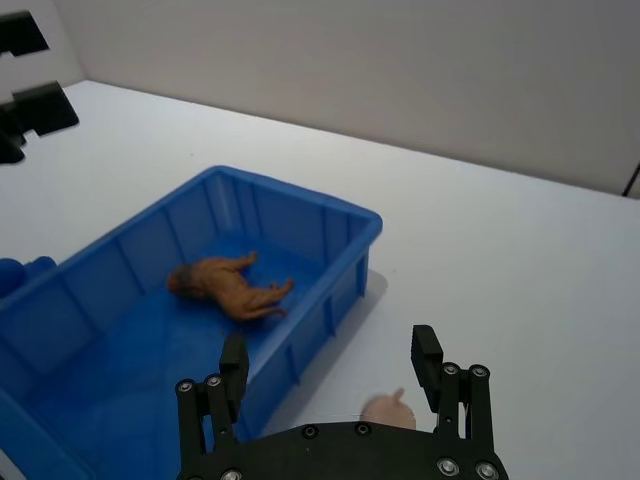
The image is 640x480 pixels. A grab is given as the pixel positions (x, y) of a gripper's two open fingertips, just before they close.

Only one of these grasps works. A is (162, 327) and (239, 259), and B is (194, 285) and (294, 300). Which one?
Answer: A

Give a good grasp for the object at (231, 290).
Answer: [[210, 328], [264, 259]]

